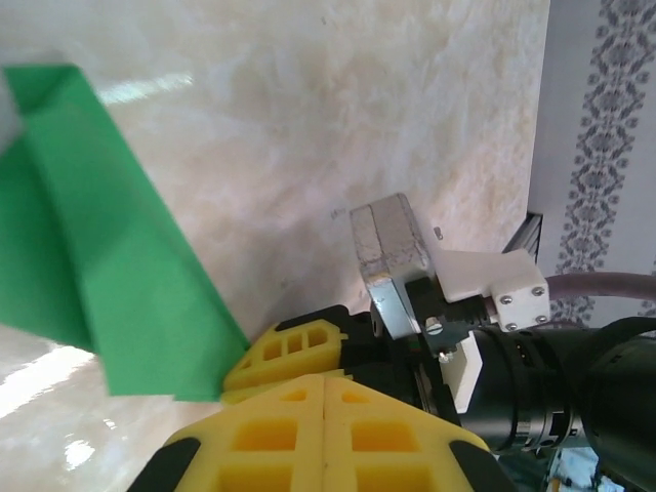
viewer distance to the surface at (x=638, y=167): 59cm
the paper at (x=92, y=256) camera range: 13cm
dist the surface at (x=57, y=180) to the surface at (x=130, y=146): 3cm
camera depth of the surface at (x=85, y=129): 12cm
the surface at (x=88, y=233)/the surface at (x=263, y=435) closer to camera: the surface at (x=263, y=435)
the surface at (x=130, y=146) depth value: 14cm
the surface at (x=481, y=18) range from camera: 34cm
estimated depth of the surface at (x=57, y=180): 12cm
